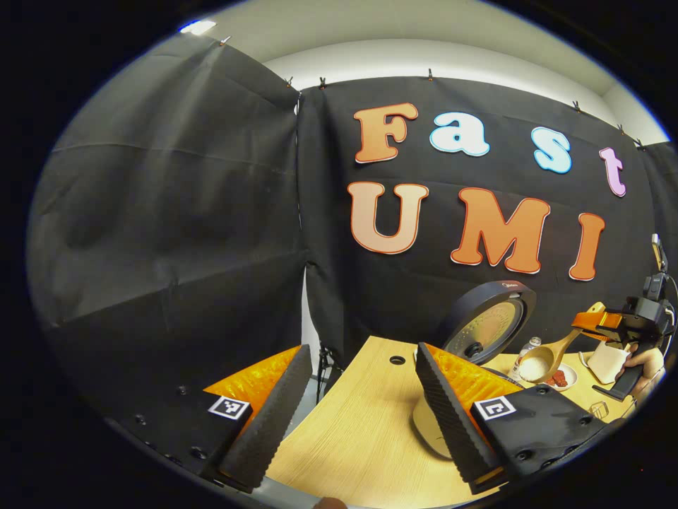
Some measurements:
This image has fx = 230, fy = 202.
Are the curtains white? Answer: No, the curtains are black.
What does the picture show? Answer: A fisheye view past two gripper fingers shows a wooden table with an open-lidded cooker and other items, in front of black curtains with colorful letters.
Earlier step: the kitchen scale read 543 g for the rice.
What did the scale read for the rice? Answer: The scale read 543 g.
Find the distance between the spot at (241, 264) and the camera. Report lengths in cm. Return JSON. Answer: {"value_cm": 68.9}
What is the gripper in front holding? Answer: Nothing, its jaws are open.
